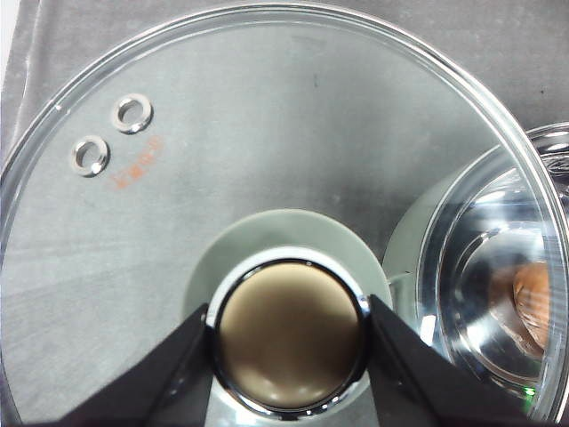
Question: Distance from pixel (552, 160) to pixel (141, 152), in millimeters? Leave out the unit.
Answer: 380

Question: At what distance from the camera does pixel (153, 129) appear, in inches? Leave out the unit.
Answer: 17.4

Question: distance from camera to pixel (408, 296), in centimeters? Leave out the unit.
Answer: 26.6

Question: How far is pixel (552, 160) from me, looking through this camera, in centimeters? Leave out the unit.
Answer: 28.7

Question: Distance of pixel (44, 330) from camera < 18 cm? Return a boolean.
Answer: false

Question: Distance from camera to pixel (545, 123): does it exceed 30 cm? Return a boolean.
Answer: true

